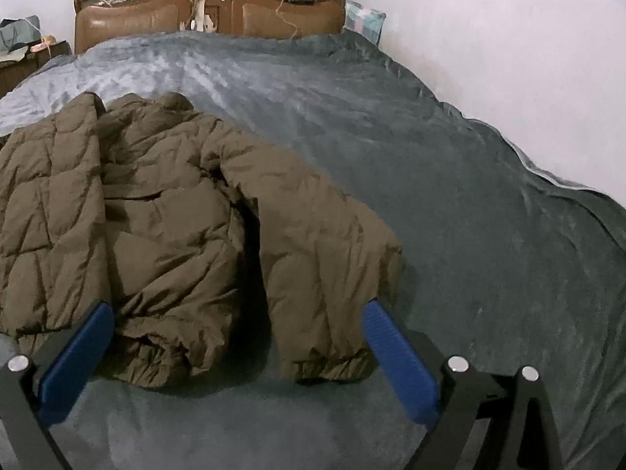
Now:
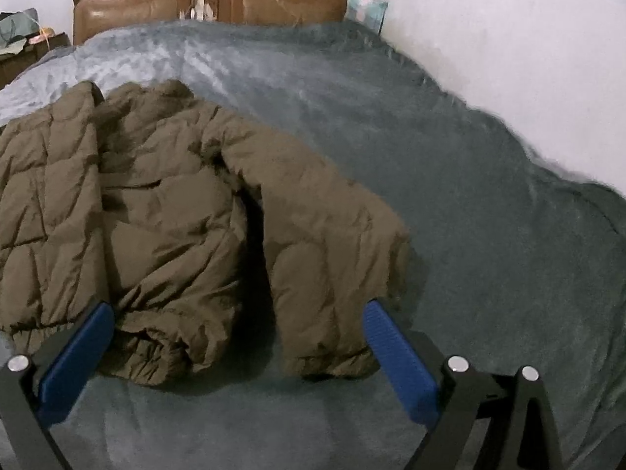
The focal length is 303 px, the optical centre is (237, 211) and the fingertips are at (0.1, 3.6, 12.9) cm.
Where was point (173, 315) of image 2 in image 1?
[174, 321]
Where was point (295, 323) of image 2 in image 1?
[290, 329]
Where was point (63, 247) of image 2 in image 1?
[68, 256]
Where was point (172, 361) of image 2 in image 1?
[173, 364]
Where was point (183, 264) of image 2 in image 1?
[183, 273]
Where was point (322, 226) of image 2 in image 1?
[315, 239]
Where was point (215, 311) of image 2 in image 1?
[213, 318]
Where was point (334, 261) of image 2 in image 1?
[326, 271]
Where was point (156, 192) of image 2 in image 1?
[157, 203]
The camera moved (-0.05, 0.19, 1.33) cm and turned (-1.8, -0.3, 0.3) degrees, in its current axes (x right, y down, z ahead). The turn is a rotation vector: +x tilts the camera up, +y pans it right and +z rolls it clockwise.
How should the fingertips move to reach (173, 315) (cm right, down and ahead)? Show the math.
Same point in image 1: (174, 321)
Lens distortion: small
Without the rotation = (174, 321) rotated by (1.8, 0.3, -0.3) degrees = (177, 311)
Shift in x = 177 − 173 = 4 px, too small to triangulate
Depth ≈ 22.2 cm
Right of the camera ≈ -4.9 cm
Down from the camera ≈ 8.1 cm
Offset = (right, down, depth) − fingertips = (-4.9, 8.1, 22.2) − (0.1, 3.6, 12.9) = (-5.0, 4.5, 9.3) cm
Between the fingers? no
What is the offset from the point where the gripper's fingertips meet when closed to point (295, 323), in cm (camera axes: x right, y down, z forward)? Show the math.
Same point in image 1: (290, 329)
Lens distortion: small
Without the rotation = (290, 329) rotated by (1.8, 0.3, -0.3) degrees = (292, 318)
Shift in y = 318 − 323 = -5 px, too small to triangulate
Depth ≈ 20.8 cm
Right of the camera ≈ 4.2 cm
Down from the camera ≈ 8.2 cm
Offset = (right, down, depth) − fingertips = (4.2, 8.2, 20.8) − (0.1, 3.6, 12.9) = (4.1, 4.6, 7.9) cm
Between the fingers? no
